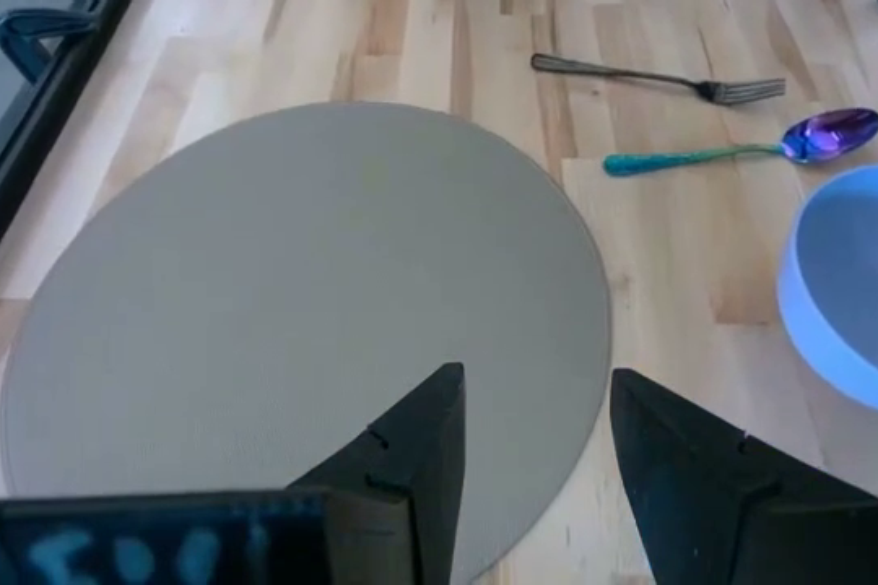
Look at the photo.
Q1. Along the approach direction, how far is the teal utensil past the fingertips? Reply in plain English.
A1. 306 millimeters more.

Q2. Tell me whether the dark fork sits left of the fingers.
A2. No.

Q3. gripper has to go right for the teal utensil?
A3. Yes.

